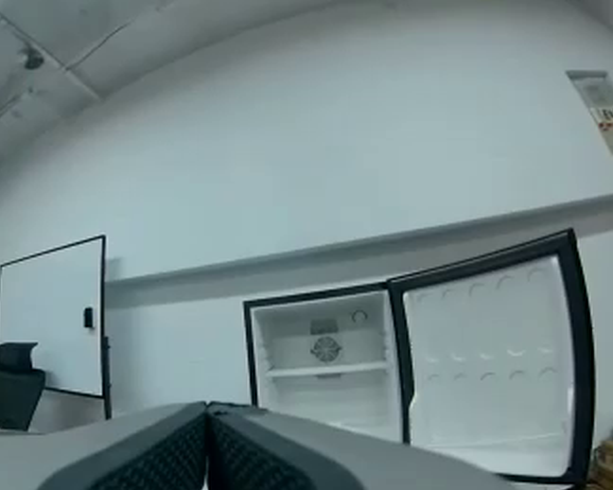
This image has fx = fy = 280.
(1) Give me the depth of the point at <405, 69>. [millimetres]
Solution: 1524 mm
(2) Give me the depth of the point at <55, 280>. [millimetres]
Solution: 1254 mm
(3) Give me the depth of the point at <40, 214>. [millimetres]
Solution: 1593 mm
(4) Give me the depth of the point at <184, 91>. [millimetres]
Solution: 1679 mm
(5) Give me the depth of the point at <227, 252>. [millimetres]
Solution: 1355 mm
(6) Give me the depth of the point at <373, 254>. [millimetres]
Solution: 1404 mm
